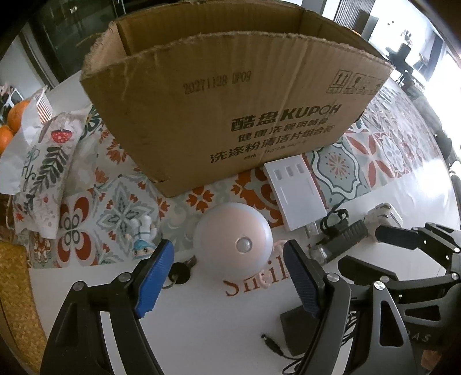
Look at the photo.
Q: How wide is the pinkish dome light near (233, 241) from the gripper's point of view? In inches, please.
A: 2.7 inches.
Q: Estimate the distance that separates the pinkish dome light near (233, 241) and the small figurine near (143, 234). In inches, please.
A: 3.4 inches.
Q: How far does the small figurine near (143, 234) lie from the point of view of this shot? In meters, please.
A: 0.152 meters.
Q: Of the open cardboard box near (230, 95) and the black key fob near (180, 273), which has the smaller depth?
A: The open cardboard box.
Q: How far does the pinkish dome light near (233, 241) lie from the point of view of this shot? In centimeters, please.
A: 13.8 centimeters.
